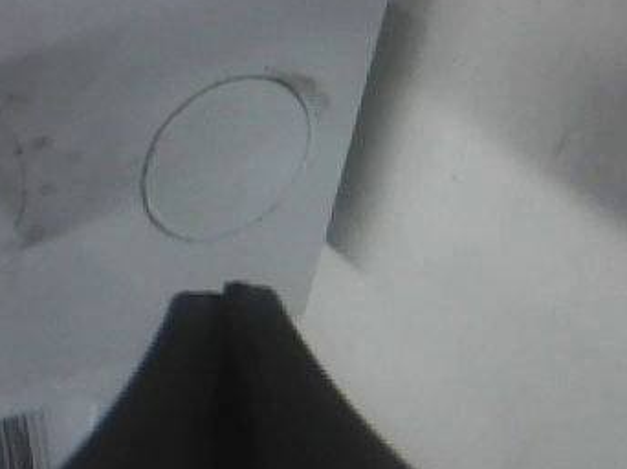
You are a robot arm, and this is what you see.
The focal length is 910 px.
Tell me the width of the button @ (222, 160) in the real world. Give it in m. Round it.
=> 0.03 m
